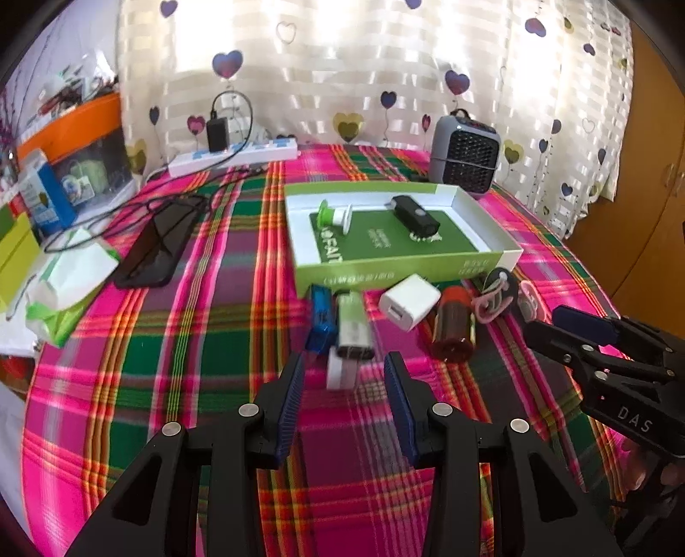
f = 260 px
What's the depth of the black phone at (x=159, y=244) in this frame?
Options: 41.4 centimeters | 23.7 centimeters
23.7 centimeters

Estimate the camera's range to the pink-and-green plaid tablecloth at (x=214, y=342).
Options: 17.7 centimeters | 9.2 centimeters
17.7 centimeters

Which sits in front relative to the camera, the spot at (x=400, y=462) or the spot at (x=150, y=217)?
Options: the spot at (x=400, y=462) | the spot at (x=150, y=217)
the spot at (x=400, y=462)

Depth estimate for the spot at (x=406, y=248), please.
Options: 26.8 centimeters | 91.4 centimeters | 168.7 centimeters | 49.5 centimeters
26.8 centimeters

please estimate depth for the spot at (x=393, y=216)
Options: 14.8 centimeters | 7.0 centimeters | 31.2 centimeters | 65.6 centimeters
31.2 centimeters

